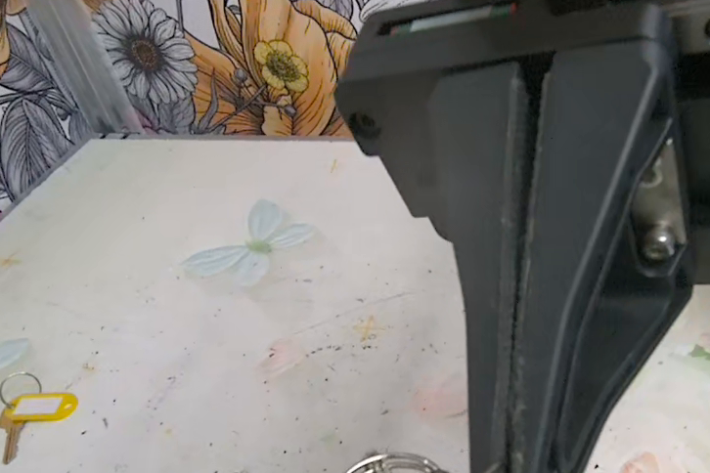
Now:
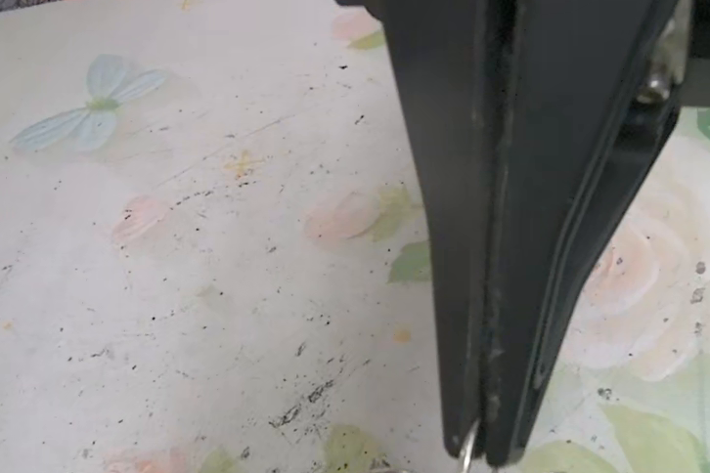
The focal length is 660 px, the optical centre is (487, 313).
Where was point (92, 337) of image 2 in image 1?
[235, 457]
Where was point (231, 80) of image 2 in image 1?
[365, 248]
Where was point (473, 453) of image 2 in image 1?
moved
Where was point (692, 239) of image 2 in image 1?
out of view
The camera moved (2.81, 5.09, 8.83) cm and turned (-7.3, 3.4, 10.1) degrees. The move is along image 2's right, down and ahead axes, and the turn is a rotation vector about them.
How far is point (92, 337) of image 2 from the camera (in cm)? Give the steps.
Match in image 1: (235, 457)
Lens distortion: small, but non-square pixels can throw off triangulation
Depth by eye ≈ 34.2 cm
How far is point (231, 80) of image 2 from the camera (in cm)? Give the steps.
Match in image 1: (365, 248)
Lens distortion: small, but non-square pixels can throw off triangulation
Depth by eye ≈ 46.3 cm
